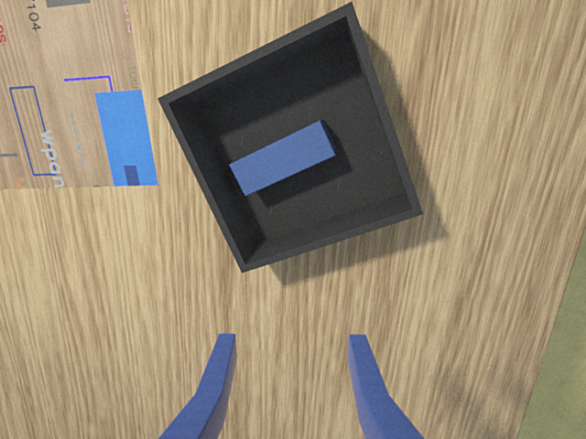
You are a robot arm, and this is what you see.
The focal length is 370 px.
Is the bin near 278,108 farther from the camera than the point at 430,418, or is it the other way around?
a. the point at 430,418 b. the bin near 278,108
a
Measure the bin near 278,108 to the block near 284,157, straight line.
a. 2.0 inches b. 0.6 inches c. 1.1 inches d. 0.4 inches
a
Can you estimate how far the point at 430,418 is from the point at 568,2?
a. 16.3 inches b. 32.9 inches c. 23.2 inches d. 46.7 inches
a
In this picture, how far from the camera is the block near 284,157?
a. 6.8 inches b. 3.7 inches c. 12.4 inches d. 22.6 inches
c
Tell me how far into the scene the point at 568,2 sits, measured from the camera.
a. 22.7 inches b. 10.9 inches
b
closest to cam between the point at 12,119 and the point at 414,200?
a. the point at 414,200 b. the point at 12,119
a
Guess how far the point at 482,363 is from the lens.
a. 31.2 inches b. 21.7 inches c. 15.1 inches
c
